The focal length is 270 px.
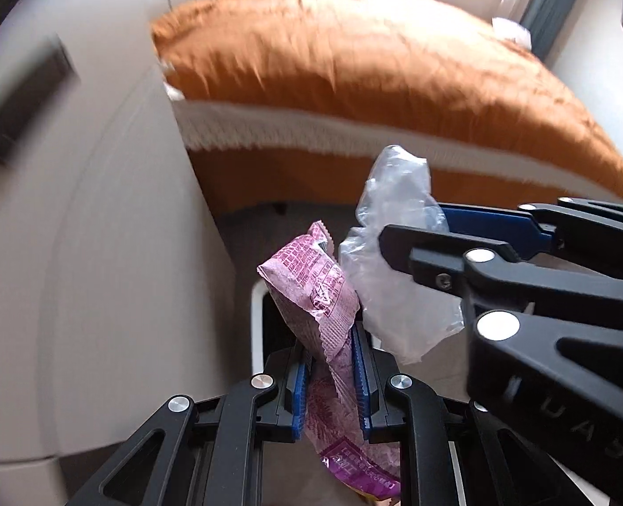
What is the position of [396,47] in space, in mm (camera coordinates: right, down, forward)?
(184, -475, 469)

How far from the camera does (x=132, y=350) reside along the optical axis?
6.83 inches

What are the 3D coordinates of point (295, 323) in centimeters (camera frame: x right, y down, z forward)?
(-0.6, 2.4, 9.1)

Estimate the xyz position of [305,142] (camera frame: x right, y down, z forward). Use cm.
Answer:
(-1.3, -20.1, 46.4)

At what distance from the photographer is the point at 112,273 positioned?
0.523 ft

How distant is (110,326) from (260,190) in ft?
1.683

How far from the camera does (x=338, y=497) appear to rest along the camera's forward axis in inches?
19.38

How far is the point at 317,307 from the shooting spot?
9.1 cm

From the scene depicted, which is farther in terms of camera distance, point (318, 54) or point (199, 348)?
point (318, 54)

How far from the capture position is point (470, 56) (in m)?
0.544

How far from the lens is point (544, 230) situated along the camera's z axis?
74 millimetres

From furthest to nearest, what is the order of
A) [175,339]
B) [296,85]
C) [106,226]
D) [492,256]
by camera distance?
[296,85] > [175,339] > [106,226] > [492,256]

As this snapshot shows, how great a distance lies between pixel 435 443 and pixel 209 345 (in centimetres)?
41.5

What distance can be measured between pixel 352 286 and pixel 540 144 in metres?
0.695

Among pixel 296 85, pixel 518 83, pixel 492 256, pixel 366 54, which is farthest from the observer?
pixel 518 83

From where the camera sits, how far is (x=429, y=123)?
0.447 metres

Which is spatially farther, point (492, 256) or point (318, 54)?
point (318, 54)

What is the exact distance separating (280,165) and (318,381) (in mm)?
493

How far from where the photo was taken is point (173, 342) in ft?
0.861

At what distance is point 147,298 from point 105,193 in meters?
0.106

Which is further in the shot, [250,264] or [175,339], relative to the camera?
[250,264]

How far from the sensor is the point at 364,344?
9.1cm

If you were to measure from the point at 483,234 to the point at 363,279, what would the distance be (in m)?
0.055
